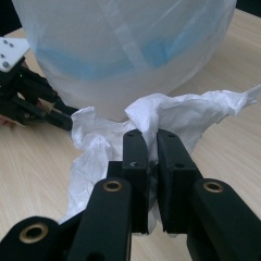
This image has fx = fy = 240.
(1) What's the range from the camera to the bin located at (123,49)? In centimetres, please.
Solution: 19.4
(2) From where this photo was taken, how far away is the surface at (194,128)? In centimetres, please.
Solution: 14.0
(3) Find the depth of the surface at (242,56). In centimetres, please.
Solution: 42.7
